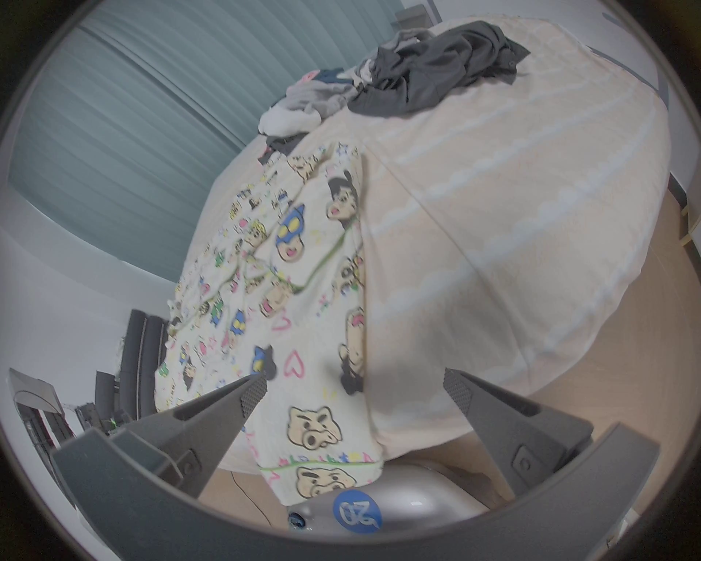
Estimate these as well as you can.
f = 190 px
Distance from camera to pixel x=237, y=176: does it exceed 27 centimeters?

Yes.

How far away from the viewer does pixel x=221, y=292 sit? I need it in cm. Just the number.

27.5

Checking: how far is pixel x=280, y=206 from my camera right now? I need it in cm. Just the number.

27.1

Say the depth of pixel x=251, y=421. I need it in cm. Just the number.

15.4

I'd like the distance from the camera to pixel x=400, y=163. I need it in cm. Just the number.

19.3

